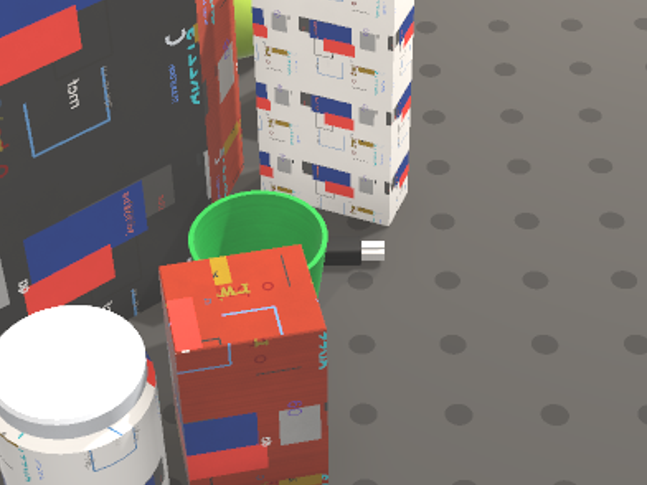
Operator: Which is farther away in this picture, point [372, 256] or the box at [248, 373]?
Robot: point [372, 256]
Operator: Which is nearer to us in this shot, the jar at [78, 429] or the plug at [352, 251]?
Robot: jar
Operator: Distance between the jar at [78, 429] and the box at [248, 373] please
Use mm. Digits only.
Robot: 92
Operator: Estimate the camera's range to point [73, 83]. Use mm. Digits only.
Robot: 797
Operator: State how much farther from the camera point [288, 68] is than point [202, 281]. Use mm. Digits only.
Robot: 157
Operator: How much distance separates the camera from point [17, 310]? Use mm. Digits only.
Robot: 866
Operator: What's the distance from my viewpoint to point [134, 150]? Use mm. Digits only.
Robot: 856
